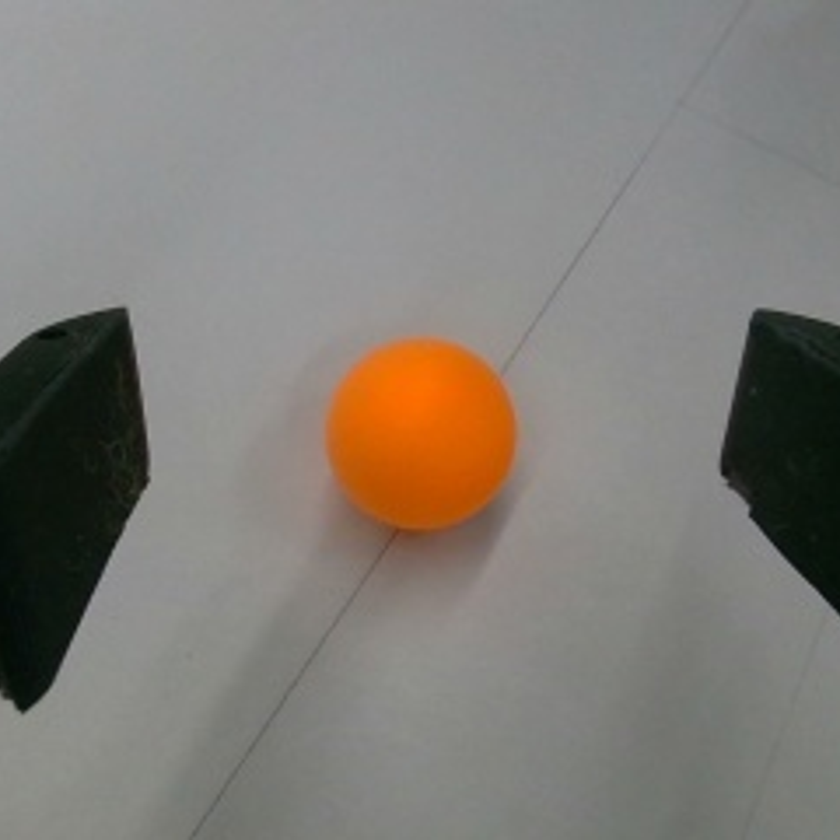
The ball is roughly 1.5 inches across.
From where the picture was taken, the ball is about 5.7 inches away.
